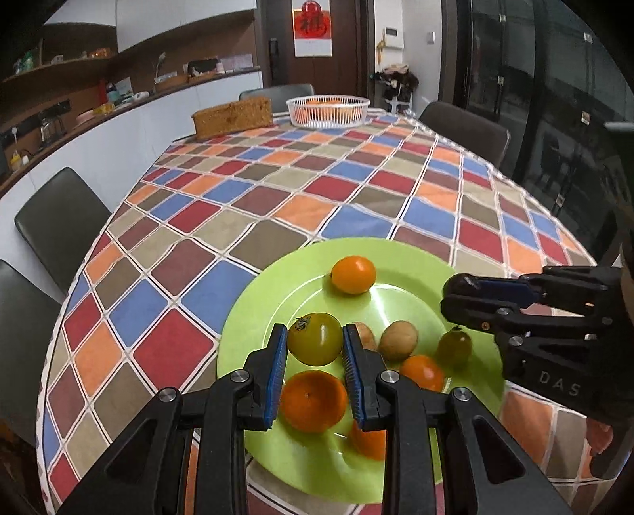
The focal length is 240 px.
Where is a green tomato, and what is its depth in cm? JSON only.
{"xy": [316, 336], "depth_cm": 10.8}
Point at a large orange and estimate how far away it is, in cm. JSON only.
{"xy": [313, 401], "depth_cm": 12.0}
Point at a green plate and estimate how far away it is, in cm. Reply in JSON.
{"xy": [322, 465], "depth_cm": 10.9}
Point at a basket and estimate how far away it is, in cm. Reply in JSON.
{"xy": [317, 111], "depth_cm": 60.3}
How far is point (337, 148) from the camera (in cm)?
47.5
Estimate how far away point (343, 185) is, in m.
0.355
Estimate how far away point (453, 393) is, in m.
0.062
